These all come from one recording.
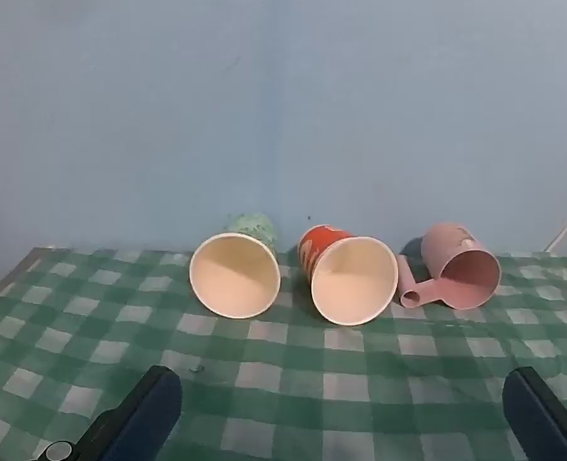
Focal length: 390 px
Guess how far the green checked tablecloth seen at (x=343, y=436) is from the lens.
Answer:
Roughly 245 mm.
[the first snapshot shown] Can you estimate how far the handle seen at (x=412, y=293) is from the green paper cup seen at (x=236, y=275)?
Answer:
Roughly 191 mm.
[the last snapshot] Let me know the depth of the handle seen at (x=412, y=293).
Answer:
Roughly 402 mm.
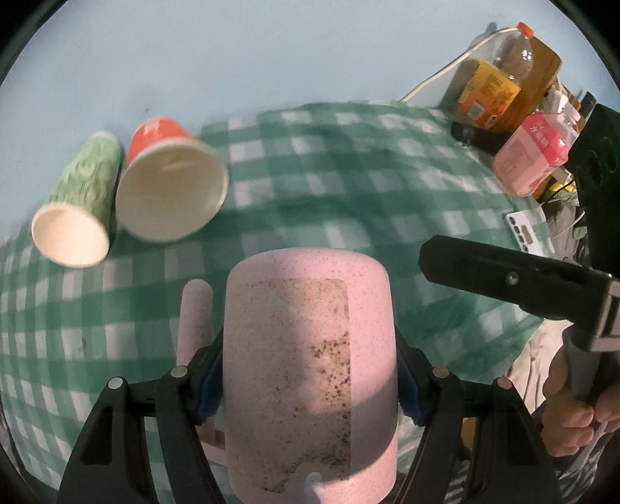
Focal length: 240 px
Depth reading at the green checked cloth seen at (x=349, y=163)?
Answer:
Roughly 239 mm.
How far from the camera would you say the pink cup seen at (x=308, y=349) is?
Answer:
Roughly 60 mm.
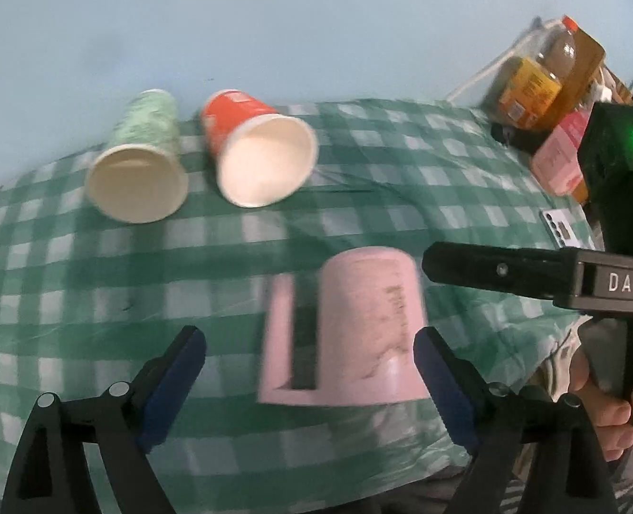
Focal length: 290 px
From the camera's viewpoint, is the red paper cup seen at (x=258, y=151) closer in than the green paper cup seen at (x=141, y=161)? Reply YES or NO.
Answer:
NO.
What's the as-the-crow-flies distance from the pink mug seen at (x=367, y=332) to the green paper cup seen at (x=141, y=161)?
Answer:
Roughly 228 mm.
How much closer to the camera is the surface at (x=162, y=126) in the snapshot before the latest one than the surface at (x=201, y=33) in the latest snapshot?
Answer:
69 mm.
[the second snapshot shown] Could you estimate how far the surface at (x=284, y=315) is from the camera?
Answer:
Roughly 64 mm.
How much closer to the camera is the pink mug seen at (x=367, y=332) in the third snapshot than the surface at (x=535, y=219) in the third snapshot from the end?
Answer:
334 mm.
